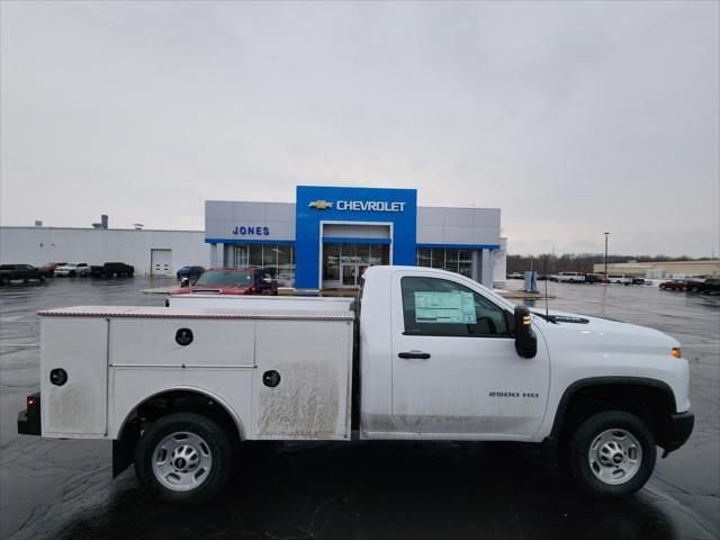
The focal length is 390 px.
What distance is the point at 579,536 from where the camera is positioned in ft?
9.93

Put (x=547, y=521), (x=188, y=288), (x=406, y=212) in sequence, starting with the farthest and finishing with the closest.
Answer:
(x=406, y=212)
(x=188, y=288)
(x=547, y=521)

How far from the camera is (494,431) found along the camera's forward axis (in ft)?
11.5

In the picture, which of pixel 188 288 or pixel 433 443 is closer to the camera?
pixel 433 443

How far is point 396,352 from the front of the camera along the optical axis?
3.37 metres

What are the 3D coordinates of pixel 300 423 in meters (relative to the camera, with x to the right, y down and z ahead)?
(-0.51, 1.33, 3.35)

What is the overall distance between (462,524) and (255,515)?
169 centimetres

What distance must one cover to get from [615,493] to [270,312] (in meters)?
3.48

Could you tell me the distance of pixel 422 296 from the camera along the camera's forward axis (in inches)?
143

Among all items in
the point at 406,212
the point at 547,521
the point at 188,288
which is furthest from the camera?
the point at 406,212

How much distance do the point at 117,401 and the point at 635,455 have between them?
4550 millimetres

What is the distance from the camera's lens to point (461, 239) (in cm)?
3052

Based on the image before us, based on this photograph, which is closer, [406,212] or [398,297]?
[398,297]

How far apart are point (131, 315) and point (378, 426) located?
231cm

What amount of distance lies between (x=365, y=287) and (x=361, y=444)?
211 centimetres

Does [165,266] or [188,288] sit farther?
[165,266]

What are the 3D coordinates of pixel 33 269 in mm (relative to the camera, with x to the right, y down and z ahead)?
(-30943, -53, 36750)

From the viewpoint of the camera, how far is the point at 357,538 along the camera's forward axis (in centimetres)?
296

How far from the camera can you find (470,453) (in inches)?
174

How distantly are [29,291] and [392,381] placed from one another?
3240cm

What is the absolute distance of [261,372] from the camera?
3.30m

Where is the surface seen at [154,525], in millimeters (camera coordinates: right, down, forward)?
(-1626, 2027, 3074)

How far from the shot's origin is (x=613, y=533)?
3066 mm
